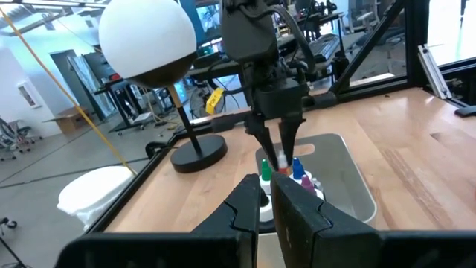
Q1. How much lateral travel brings the tool tip in line with the green bottle? Measure in mm.
A1. Right 21 millimeters.

Q2. How far is the green bottle beyond where the jaws currently end, along the gripper axis? Measure in mm.
A2. 173 millimeters.

